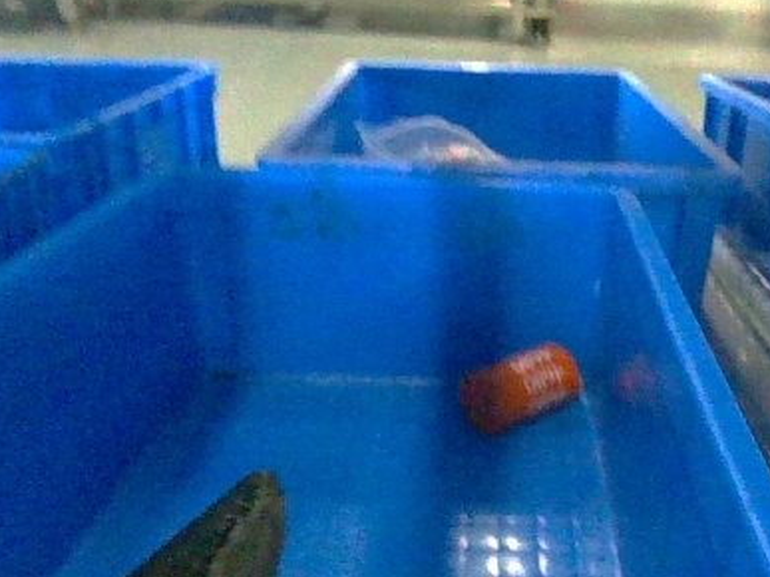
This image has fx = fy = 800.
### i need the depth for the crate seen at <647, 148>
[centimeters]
83.0 centimetres

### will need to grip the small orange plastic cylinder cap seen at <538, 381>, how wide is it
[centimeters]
4.3 centimetres

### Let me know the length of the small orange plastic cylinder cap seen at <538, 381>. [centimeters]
8.5 centimetres

